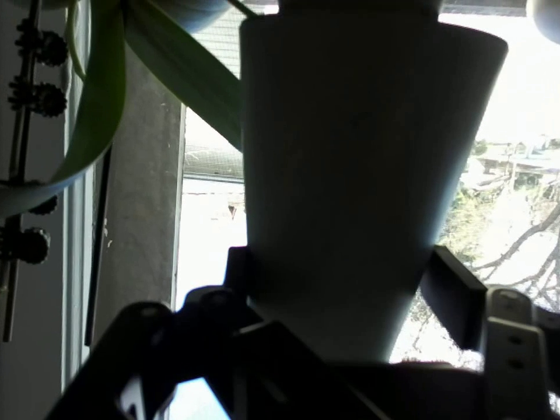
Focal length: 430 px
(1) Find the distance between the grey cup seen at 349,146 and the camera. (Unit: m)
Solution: 0.109
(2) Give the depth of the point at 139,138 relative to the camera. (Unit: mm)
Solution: 264
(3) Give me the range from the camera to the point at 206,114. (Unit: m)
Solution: 0.214
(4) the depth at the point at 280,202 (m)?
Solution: 0.123
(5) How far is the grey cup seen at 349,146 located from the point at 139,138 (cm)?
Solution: 19.0
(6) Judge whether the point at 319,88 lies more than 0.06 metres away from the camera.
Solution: Yes
